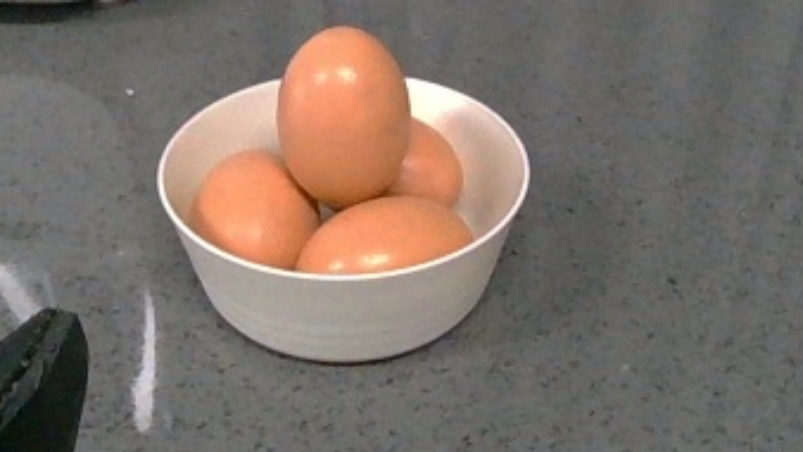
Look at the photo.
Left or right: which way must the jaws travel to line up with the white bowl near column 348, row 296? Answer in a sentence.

To bring the tool in line with the white bowl near column 348, row 296, nudge it left.

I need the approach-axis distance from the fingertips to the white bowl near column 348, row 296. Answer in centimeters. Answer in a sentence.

The forward offset of the white bowl near column 348, row 296 from the gripper's fingertips along the gripper's axis is 12.8 centimeters.

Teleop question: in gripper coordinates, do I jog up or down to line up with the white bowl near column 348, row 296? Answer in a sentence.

For pointing at the white bowl near column 348, row 296, the required vertical shift in gripper coordinates is down.

